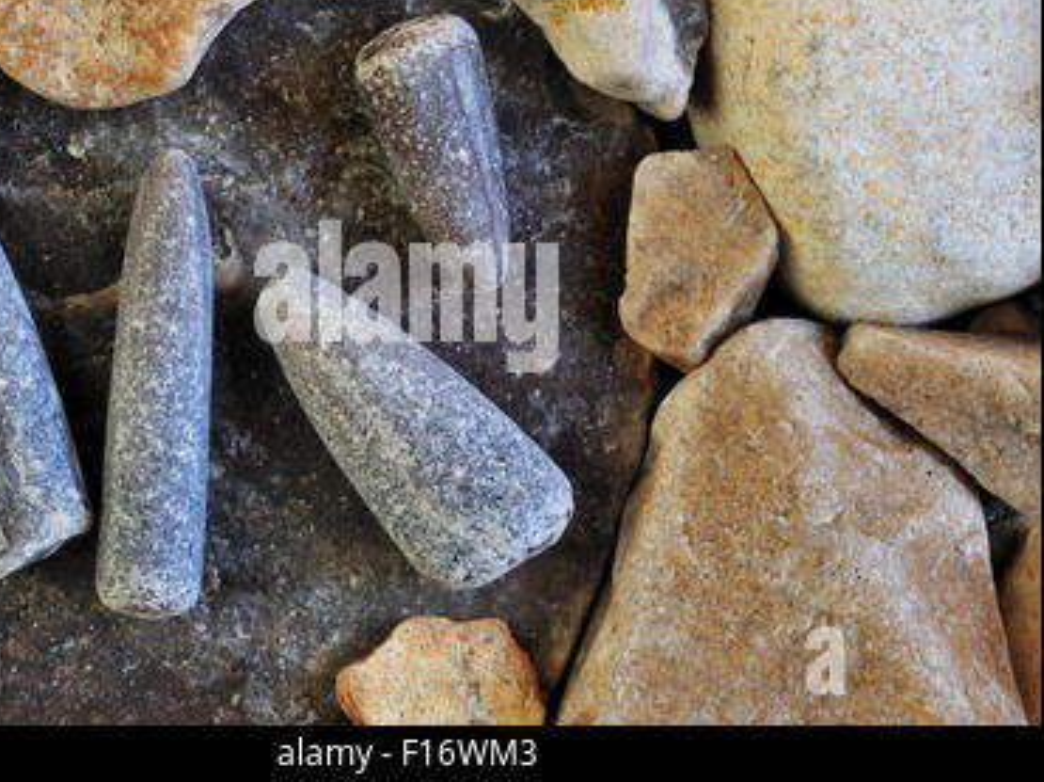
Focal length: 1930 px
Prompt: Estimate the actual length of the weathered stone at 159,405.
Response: 5.1 centimetres

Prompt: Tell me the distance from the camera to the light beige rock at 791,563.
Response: 21.6 centimetres

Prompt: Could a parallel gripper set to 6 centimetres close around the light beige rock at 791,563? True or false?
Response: True

